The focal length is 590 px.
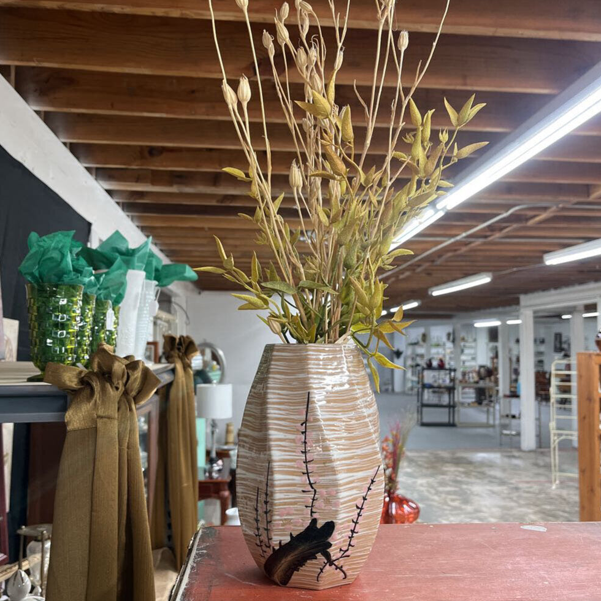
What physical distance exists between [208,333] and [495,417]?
10.9 meters

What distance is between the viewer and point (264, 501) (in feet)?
2.62

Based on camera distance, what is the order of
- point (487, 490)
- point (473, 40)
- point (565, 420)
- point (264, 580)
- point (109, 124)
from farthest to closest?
point (565, 420) → point (487, 490) → point (109, 124) → point (473, 40) → point (264, 580)

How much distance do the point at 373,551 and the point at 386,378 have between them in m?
25.3

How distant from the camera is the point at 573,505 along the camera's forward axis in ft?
23.5

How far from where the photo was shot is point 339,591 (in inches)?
31.3

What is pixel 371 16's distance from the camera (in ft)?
6.66

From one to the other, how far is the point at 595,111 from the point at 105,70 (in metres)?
1.99

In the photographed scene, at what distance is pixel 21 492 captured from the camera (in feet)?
6.59

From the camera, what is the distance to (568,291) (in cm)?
1050

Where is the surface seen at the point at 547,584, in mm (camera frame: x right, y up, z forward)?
(337, -387, 799)

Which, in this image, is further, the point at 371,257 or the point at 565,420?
the point at 565,420

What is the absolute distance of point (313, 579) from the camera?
0.80m

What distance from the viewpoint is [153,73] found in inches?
94.8

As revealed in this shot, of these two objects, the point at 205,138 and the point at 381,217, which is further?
the point at 205,138

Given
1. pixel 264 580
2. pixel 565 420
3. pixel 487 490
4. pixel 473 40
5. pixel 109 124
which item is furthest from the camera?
pixel 565 420

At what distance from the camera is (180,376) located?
214 cm

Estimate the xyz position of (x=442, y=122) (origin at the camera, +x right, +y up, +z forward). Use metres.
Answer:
(0.74, 0.92, 3.05)

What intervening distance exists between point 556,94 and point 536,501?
238 inches

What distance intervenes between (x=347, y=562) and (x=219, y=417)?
4729 mm

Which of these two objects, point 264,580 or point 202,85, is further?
point 202,85

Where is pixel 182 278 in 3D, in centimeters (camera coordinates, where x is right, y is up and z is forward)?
(-38, 7, 189)

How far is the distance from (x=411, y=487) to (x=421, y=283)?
387cm
